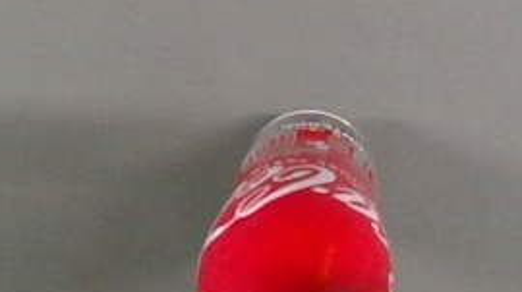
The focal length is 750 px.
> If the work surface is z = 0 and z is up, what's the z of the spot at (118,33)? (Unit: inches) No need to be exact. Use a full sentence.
Measured up from the work surface, the spot at (118,33) is at 0 inches.
